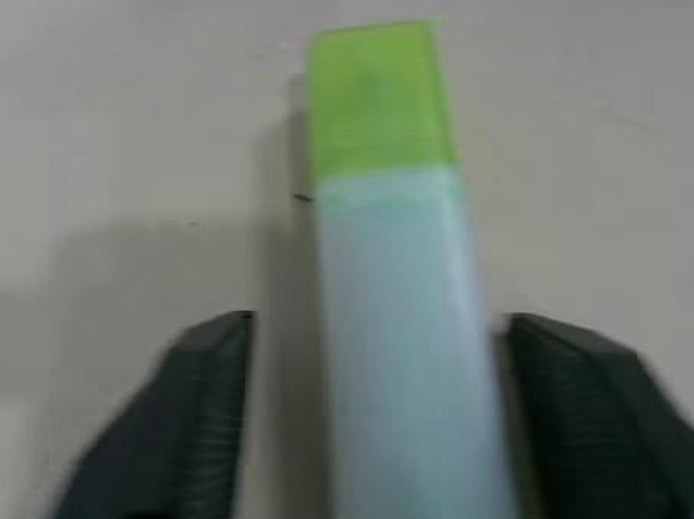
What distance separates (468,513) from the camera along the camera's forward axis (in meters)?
0.075

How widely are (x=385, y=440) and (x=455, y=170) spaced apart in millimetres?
44

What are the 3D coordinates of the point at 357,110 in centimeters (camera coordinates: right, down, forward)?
(0.2, -2.4, 10.1)

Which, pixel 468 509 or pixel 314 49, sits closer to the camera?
pixel 468 509

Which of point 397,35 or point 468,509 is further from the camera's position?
point 397,35

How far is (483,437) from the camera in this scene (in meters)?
0.080

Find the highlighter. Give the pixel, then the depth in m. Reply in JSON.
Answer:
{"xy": [411, 415], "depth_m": 0.081}

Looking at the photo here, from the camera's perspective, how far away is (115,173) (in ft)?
0.402

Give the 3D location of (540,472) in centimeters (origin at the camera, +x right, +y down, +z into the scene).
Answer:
(2.9, 3.2, 8.8)

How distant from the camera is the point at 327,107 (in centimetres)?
10.2

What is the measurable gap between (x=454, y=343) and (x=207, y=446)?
3.6cm

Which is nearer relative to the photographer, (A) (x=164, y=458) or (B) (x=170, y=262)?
(A) (x=164, y=458)

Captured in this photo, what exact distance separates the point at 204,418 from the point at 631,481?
4.9cm

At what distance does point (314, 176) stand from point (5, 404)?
0.220 ft

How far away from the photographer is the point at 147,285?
11.2cm

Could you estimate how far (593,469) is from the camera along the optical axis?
0.072 meters

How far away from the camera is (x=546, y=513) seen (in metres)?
0.085

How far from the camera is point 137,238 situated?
4.57 inches
